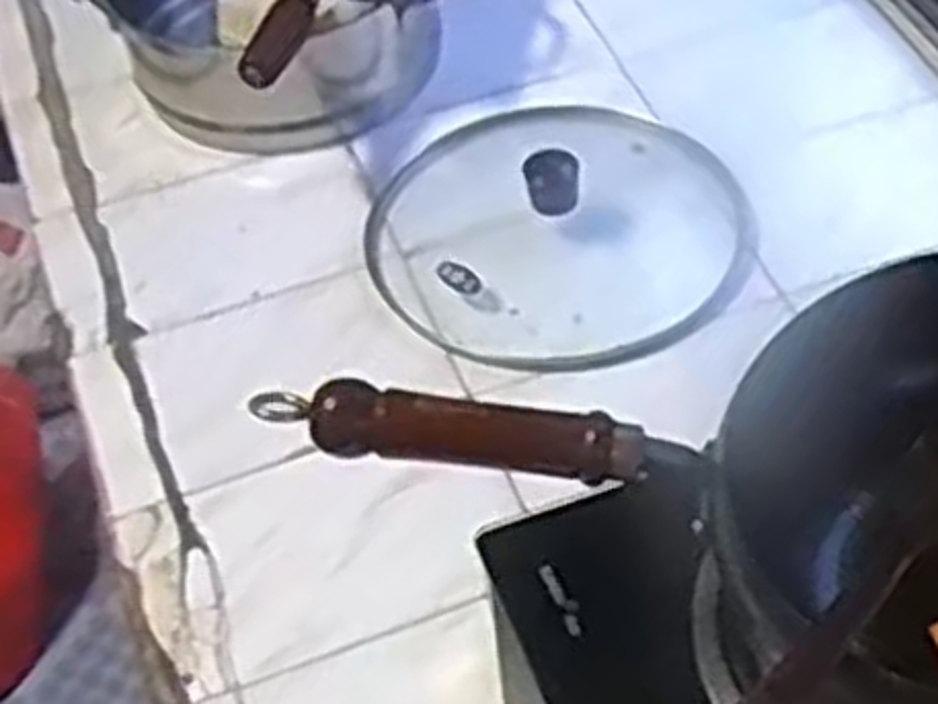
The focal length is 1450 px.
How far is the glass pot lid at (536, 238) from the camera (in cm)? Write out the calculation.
Edges: (361, 238), (756, 238)
True size ~ 26.7 cm
Size in pixels = 756 - 361 = 395 px
Distance = focal length * true size / size in pixels = 1450 * 26.7 / 395 = 98.0 cm
